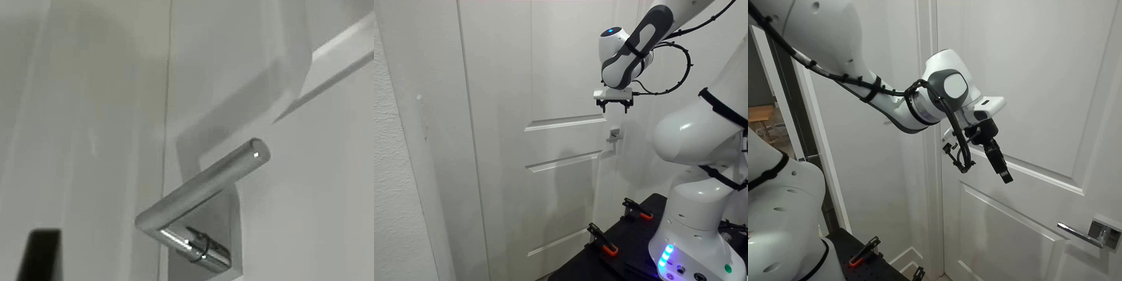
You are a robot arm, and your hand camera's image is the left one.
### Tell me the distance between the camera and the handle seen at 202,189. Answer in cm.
44.6

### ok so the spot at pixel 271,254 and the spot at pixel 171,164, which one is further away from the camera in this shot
spot at pixel 171,164

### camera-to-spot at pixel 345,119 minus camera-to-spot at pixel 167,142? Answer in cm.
-14.2

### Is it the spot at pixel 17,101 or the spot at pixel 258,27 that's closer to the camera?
spot at pixel 258,27

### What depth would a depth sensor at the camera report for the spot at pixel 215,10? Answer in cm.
68.9

